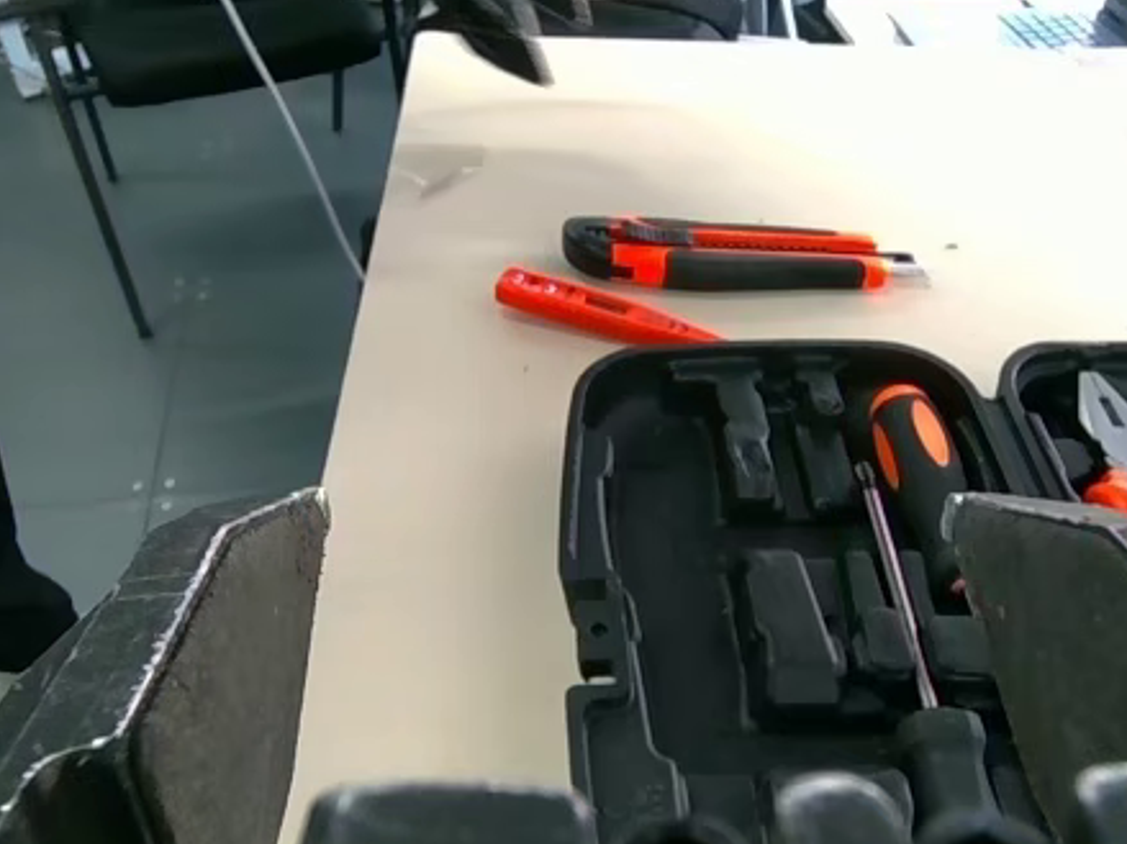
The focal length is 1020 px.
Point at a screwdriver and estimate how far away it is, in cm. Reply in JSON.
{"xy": [920, 460], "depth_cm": 32.2}
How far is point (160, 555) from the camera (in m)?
0.074
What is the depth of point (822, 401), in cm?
34.3
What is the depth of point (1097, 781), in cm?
5.4
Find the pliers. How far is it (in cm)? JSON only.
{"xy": [650, 252], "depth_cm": 41.2}
